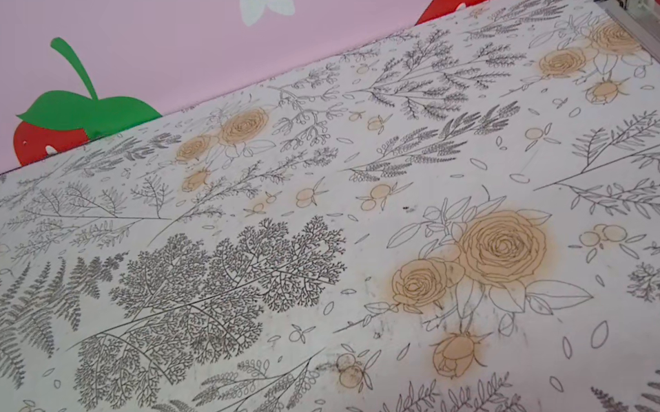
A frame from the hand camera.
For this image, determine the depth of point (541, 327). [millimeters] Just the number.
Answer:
177
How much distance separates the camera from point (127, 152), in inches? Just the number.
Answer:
15.5
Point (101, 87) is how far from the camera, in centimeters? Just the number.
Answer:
44.4
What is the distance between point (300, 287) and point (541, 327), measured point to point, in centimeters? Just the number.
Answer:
11.6
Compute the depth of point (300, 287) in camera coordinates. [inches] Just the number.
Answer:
9.2
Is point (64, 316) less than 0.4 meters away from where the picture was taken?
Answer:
yes
